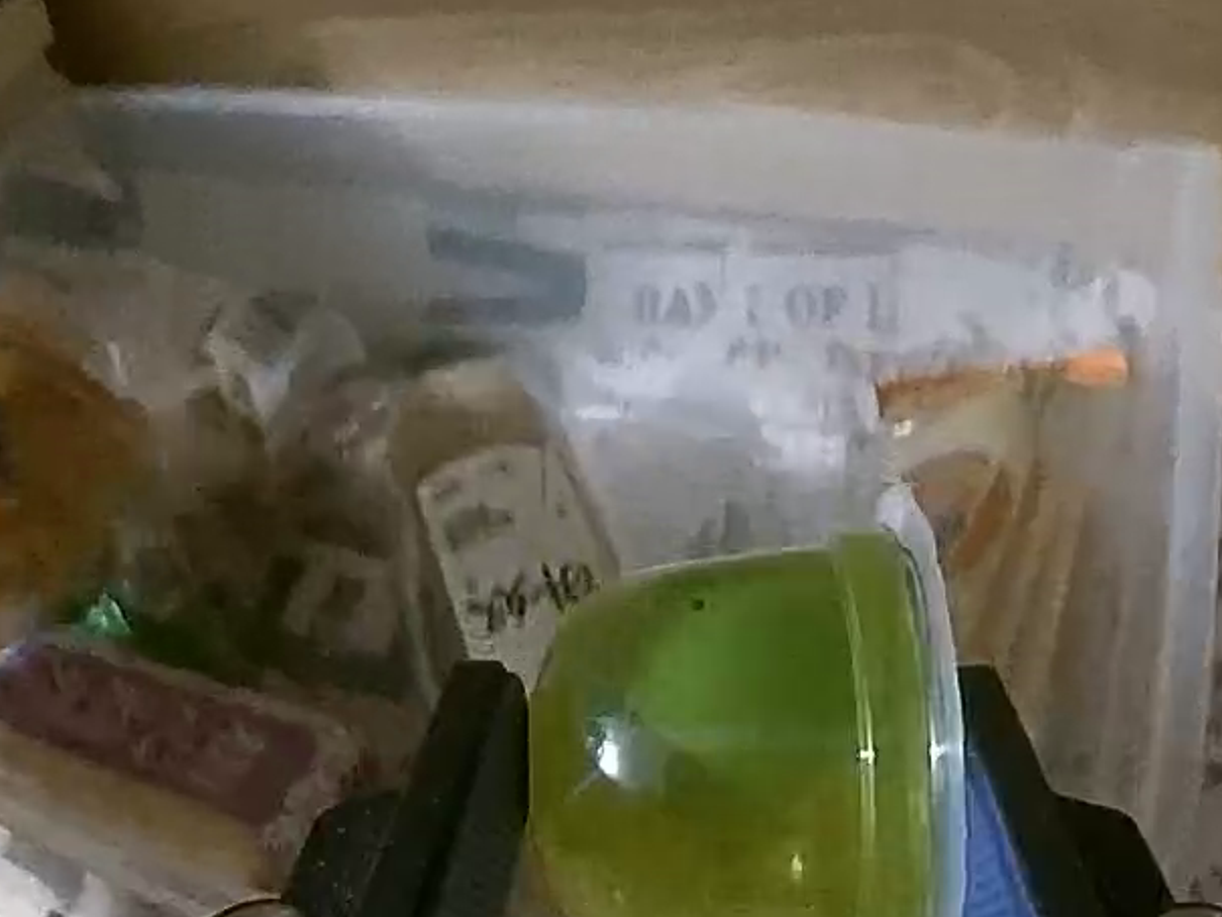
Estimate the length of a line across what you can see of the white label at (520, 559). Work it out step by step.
Actual size ≈ 2.6 cm
Edges: (446, 585), (597, 533)
Size in the image = √((597 - 446)² + (585 - 533)²) = 160 px
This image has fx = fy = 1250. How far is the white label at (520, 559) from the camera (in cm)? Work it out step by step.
Distance = focal length · actual size / size in the image = 1250 · 2.6 / 160 = 20.3 cm
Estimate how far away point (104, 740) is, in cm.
17.9
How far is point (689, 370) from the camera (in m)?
0.28
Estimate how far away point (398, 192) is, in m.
0.30
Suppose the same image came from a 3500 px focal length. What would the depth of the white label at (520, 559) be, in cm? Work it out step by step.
Distance = focal length · actual size / size in the image = 3500 · 2.6 / 160 = 56.9 cm
